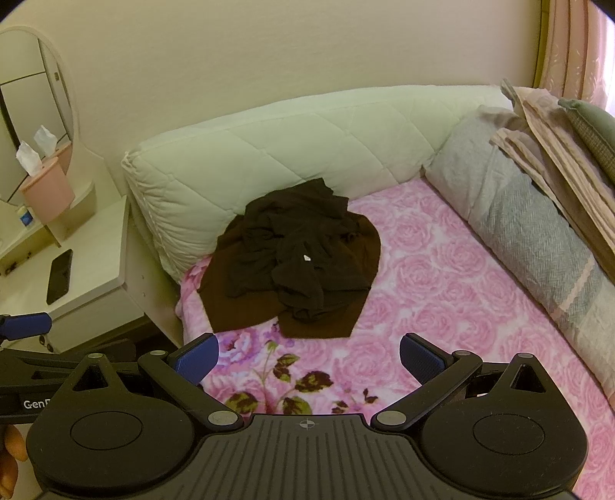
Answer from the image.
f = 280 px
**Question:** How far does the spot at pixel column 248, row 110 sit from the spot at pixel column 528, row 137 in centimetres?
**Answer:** roughly 76.6 centimetres

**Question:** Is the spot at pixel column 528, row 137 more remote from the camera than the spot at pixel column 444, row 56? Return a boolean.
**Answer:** false

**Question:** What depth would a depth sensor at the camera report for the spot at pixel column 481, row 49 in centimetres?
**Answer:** roughly 81.4 centimetres

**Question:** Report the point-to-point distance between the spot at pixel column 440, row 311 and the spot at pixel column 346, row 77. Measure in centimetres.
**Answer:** roughly 71.6 centimetres

